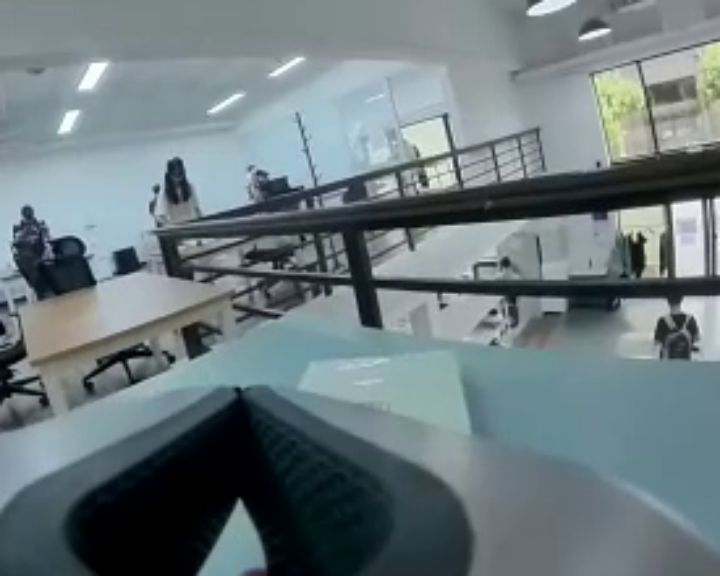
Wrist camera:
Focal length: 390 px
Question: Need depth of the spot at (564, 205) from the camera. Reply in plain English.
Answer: The depth is 2.7 feet.

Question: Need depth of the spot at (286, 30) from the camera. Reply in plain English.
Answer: The depth is 9.2 feet.

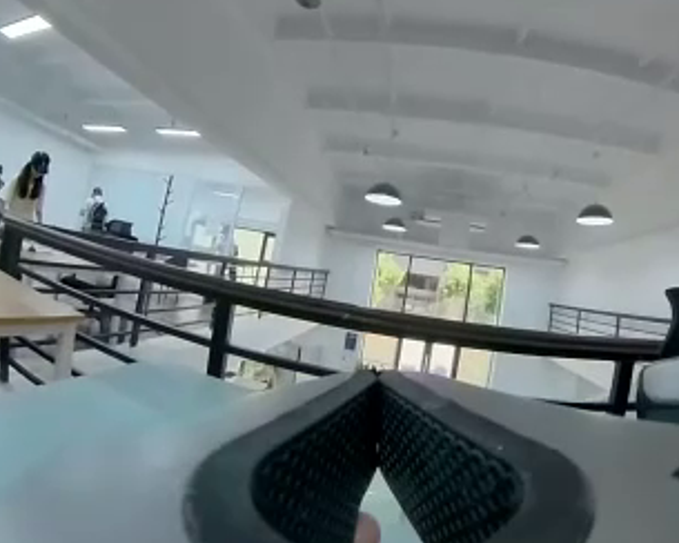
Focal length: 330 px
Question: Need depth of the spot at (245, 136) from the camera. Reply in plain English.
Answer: The depth is 12.4 feet.

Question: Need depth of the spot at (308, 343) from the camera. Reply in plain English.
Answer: The depth is 29.7 feet.

